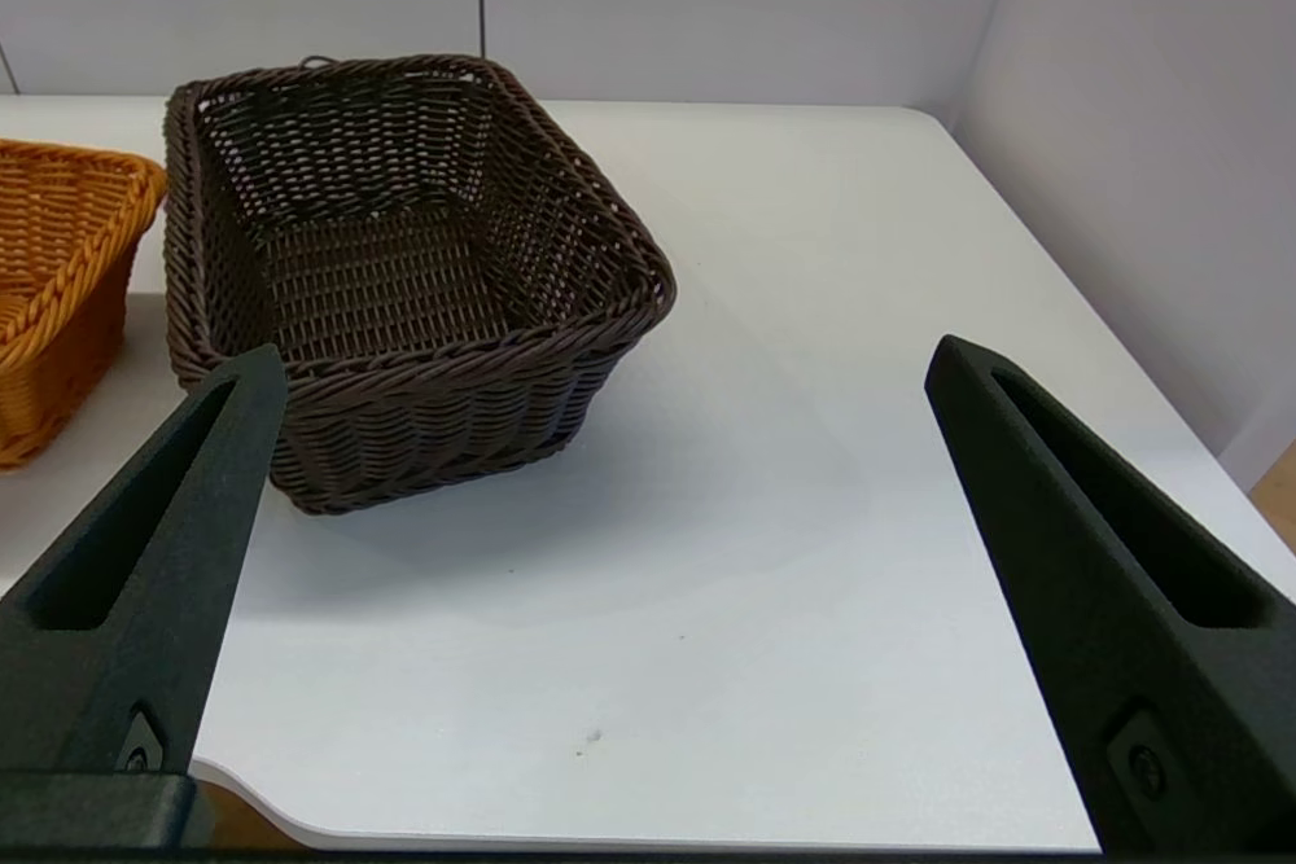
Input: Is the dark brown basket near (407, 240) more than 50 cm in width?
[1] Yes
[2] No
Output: 2
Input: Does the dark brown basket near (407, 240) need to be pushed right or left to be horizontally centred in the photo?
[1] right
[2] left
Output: 1
